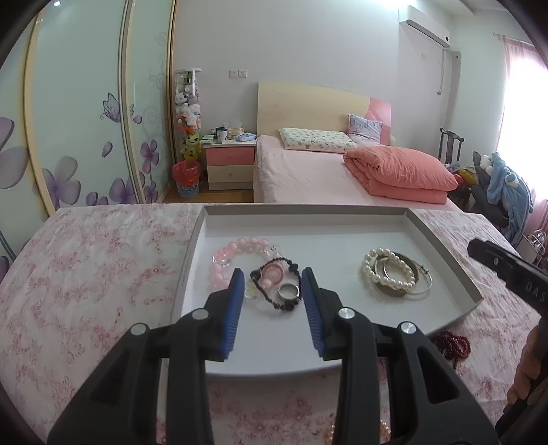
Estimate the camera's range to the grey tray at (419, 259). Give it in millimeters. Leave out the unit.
247
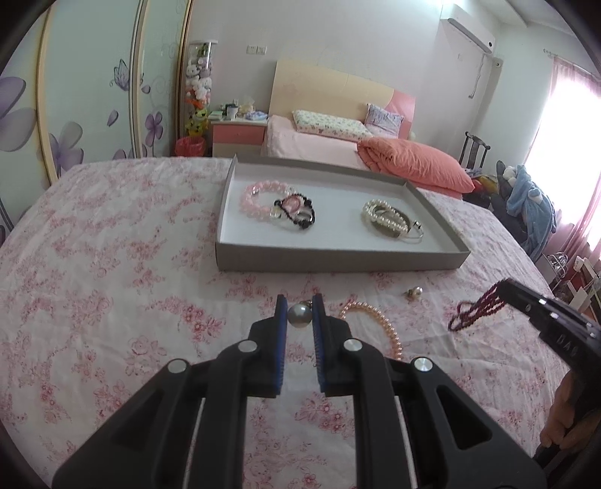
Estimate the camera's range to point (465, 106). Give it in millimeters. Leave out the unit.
1961
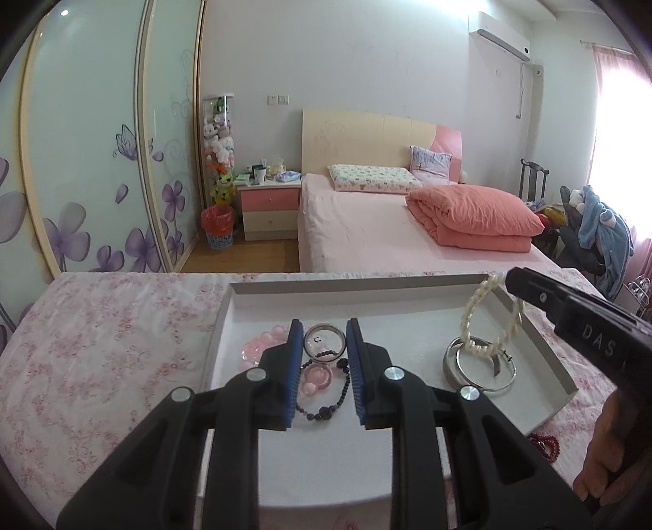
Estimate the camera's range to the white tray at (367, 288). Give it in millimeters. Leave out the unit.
273
